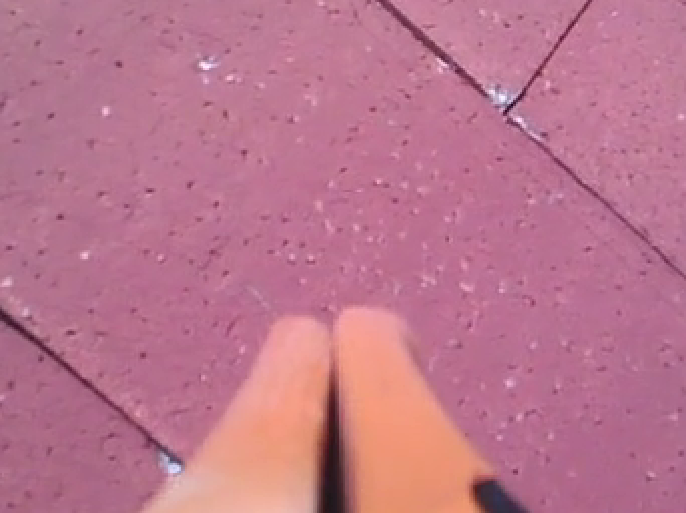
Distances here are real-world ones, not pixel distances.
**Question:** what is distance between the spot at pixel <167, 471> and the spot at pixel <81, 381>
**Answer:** 26 mm

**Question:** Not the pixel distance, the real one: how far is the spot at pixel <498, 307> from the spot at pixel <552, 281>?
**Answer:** 17 mm

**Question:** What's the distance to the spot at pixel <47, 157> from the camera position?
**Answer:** 216 mm

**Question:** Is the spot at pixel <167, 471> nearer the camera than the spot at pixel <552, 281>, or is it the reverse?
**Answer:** The spot at pixel <167, 471>

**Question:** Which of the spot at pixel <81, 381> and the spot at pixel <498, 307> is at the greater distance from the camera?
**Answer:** The spot at pixel <498, 307>

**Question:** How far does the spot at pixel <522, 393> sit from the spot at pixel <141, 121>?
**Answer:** 112 mm

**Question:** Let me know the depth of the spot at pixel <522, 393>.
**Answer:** 245 mm

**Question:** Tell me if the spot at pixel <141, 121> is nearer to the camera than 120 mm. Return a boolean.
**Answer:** False

